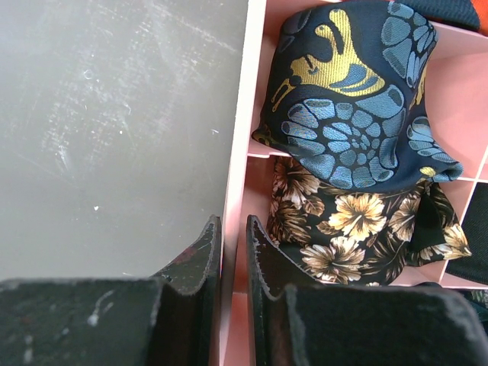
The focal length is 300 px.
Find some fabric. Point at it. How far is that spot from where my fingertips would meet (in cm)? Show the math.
Where the fingertips would meet: pixel (236, 226), depth ~ 14.9 cm
Fabric: pixel (348, 238), depth ~ 15.6 cm
Forward = object depth - fingertip depth = 15.6 - 14.9 = 0.7 cm
Right of the fingertips ~ 5.8 cm
Down from the fingertips ~ 0.8 cm
Total distance = sqrt(forward**2 + right**2 + down**2) = sqrt(0.7**2 + 5.8**2 + 0.8**2) = 5.9 cm
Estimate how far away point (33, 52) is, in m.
0.17
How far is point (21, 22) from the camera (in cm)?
16.4
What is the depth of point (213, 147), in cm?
19.3
